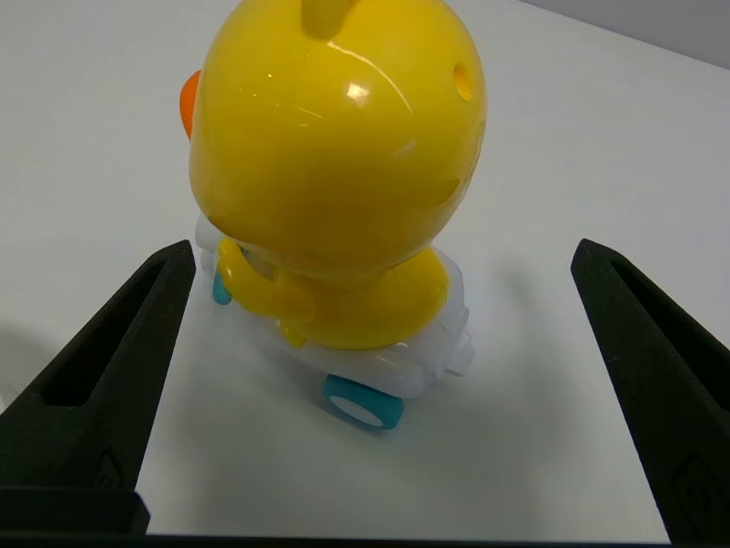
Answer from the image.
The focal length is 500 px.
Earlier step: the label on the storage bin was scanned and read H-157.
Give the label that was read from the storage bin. The storage bin's label read H-157.
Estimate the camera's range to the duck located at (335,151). About 7.8cm from the camera.
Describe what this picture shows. A glossy yellow toy figure on a white wheeled base with blue wheels stands on a pale surface between two dark gripper fingers.
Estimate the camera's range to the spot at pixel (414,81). About 7.8cm from the camera.
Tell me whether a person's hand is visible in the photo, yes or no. No, there is no hand.
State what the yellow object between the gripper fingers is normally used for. It is a toy, normally used for children's play.
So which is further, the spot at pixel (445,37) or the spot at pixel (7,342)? The spot at pixel (7,342) is farther.
